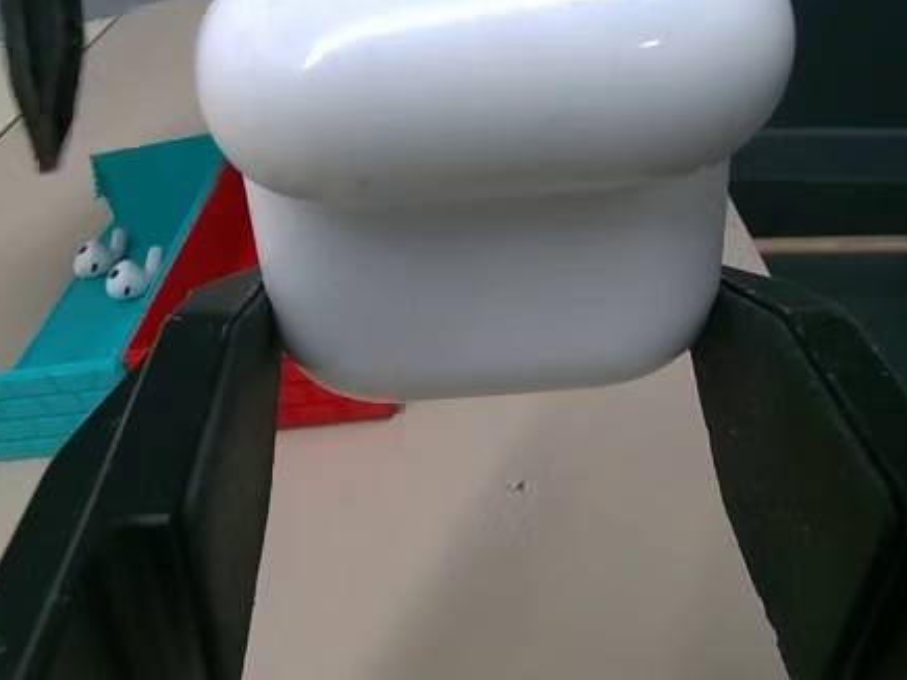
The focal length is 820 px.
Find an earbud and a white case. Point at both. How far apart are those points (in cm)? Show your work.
Earbud: pixel (94, 258), depth ≈ 32.2 cm
White case: pixel (481, 142), depth ≈ 6.7 cm
Difference in the image plane ≈ 13.0 cm
Depth difference = 32.2 − 6.7 = 25.5 cm
Total distance = √(difference in the image plane² + depth difference²) = √(13.0² + 25.5²) = 28.6 cm
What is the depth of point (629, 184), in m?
0.07
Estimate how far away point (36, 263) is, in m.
0.35
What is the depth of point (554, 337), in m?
0.09
